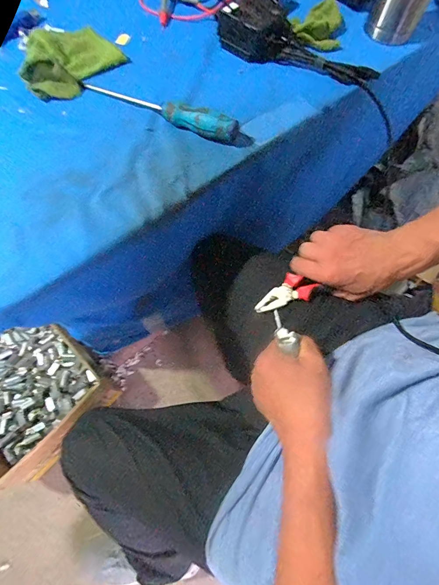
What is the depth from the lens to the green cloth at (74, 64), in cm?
46.9
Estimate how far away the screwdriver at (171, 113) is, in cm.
43.9
